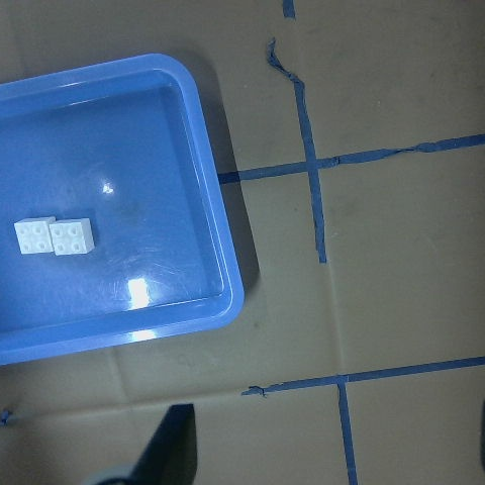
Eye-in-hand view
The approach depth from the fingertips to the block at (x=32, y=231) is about 0.305 m.
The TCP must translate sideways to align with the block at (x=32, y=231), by 0.277 m left.
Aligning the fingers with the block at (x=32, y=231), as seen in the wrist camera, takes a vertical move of 0.041 m up.
